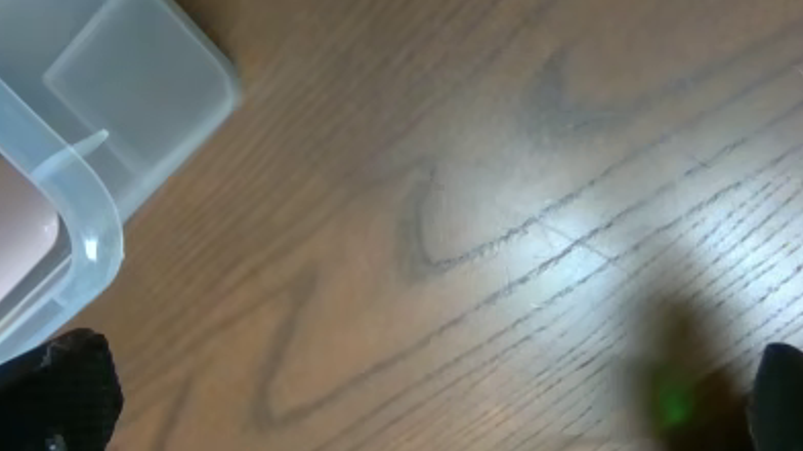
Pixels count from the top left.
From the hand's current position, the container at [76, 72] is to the left.
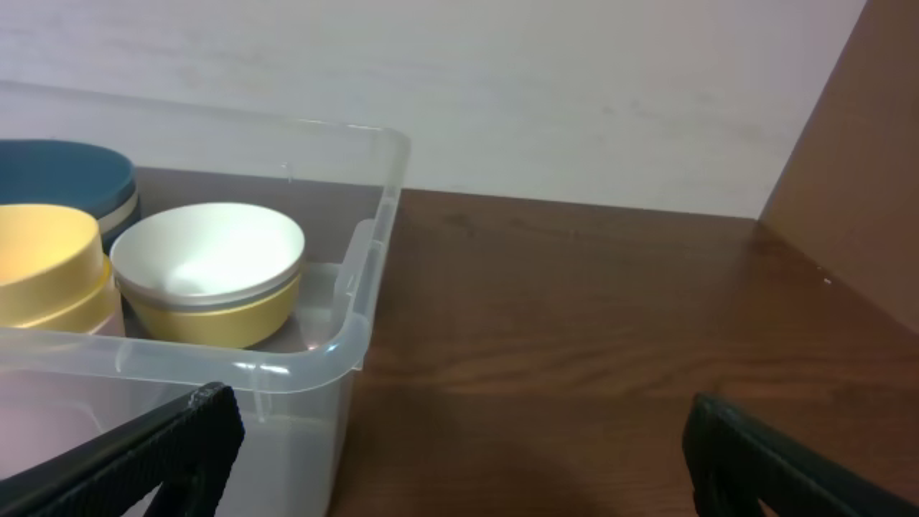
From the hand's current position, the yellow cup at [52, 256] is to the left.
